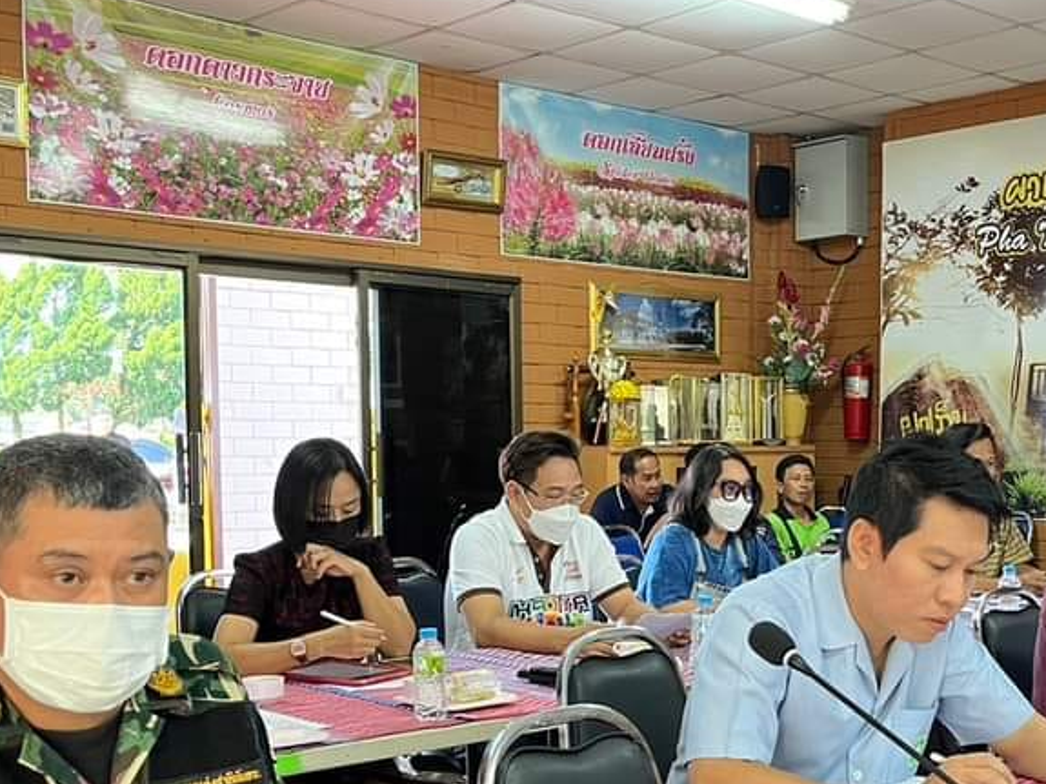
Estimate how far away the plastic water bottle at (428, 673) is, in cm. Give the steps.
Opposite edges: (430, 628), (430, 718)
True size ≈ 20.7 cm
Apparent size = 718 - 628 = 90 px
Focal length ≈ 1430 px
Distance = focal length · true size / apparent size = 1430 · 20.7 / 90 = 328.9 cm
